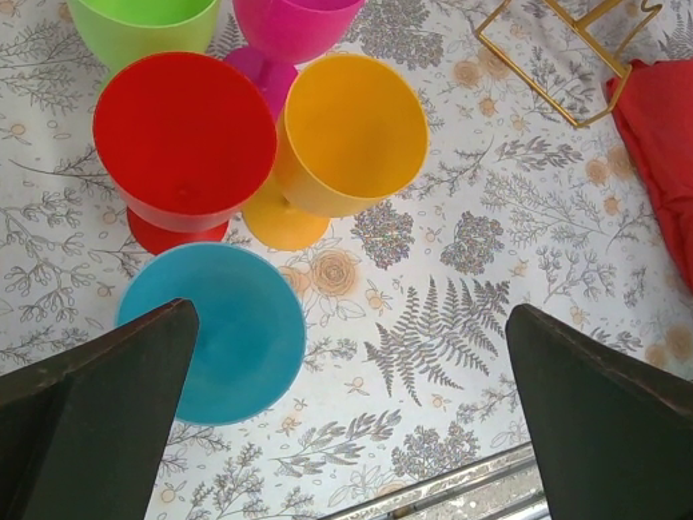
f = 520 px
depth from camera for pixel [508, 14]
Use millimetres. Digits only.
549
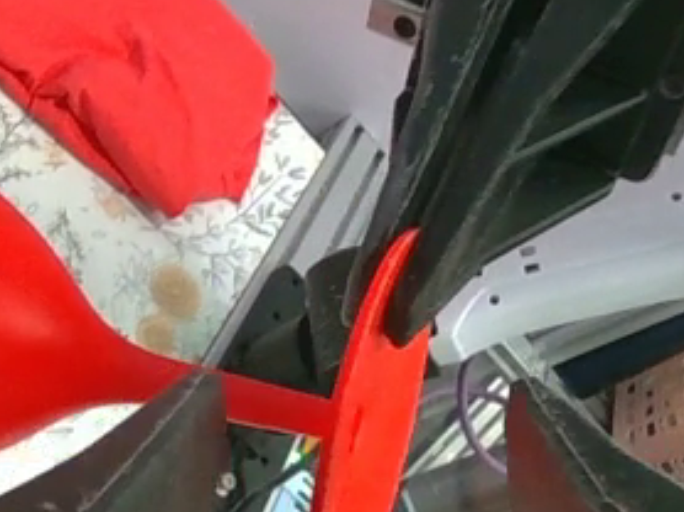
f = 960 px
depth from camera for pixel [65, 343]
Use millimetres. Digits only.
172
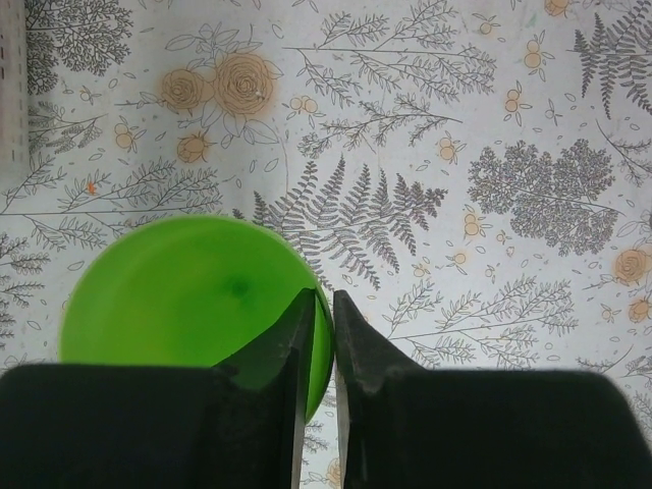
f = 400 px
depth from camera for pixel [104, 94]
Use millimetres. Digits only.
261
